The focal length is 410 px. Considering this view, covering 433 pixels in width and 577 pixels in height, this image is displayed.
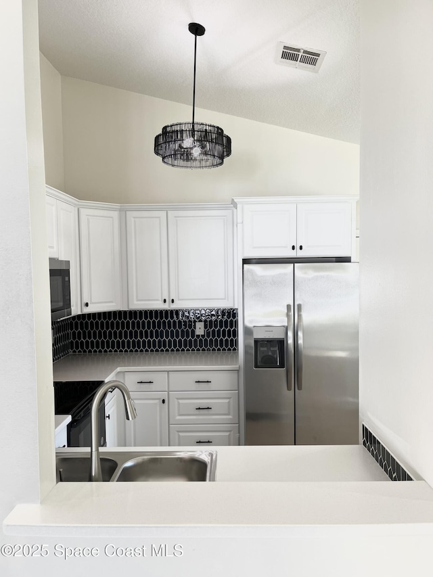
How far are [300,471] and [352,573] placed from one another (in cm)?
35

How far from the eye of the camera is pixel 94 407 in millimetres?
1253

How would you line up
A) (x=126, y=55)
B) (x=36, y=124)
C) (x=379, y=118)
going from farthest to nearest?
(x=126, y=55) > (x=379, y=118) > (x=36, y=124)

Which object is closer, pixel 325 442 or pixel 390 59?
pixel 390 59

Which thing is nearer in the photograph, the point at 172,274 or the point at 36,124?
the point at 36,124

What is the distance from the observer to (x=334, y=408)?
3.14m

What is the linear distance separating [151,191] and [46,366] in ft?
10.2

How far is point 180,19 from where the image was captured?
2.49 metres

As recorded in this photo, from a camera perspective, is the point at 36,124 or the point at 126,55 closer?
the point at 36,124

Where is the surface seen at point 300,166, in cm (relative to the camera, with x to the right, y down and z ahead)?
(77, -112, 381)

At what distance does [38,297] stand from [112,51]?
9.26ft

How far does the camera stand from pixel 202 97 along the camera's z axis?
11.7ft

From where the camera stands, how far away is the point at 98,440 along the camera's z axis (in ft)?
4.08

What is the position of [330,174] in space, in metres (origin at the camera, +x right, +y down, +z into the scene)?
(1.04, -1.04, 3.79)

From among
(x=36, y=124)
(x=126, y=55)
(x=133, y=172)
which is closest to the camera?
(x=36, y=124)

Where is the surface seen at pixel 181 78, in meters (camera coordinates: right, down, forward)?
(-0.28, -1.67, 3.29)

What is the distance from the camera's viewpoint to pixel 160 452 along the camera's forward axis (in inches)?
57.2

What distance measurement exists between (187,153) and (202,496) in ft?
7.00

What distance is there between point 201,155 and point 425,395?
2.11m

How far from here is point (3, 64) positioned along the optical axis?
0.90 metres

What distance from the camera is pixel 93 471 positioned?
4.08 feet

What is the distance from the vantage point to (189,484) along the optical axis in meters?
0.98

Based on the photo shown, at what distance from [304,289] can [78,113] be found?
2664 millimetres
